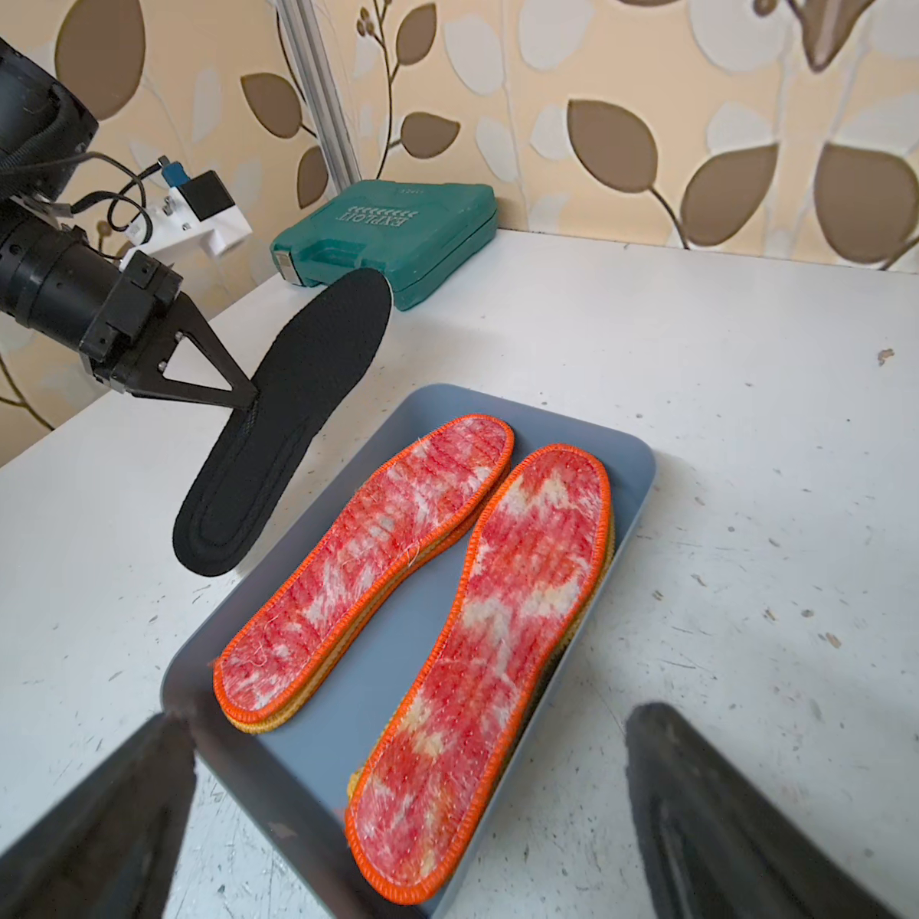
Euclidean distance, fingertips → the orange-edged insole at column 539, row 553, in millimetres?
211 millimetres.
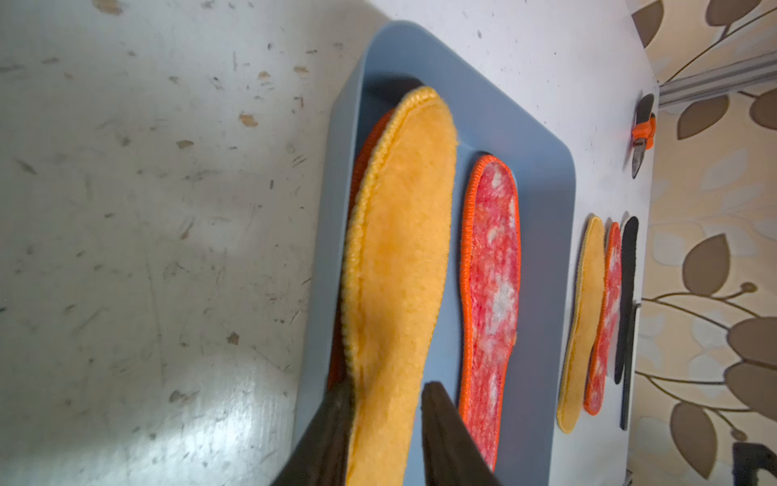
Euclidean distance, fingertips → the mustard-yellow fleecy insole at column 398, row 238, in millimetres?
52 millimetres.
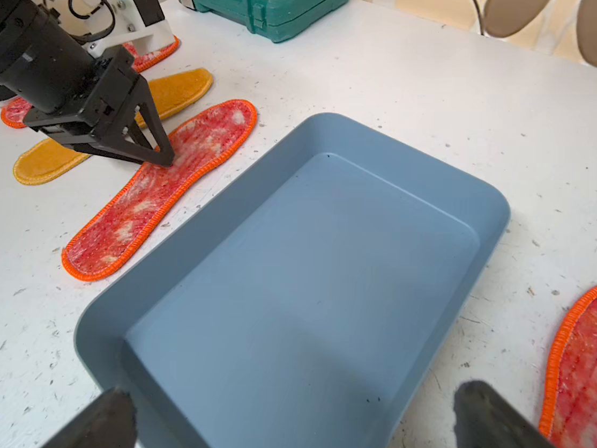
Euclidean distance, fingertips → the hidden red insole at column 207, row 139, in millimetres?
332 millimetres.
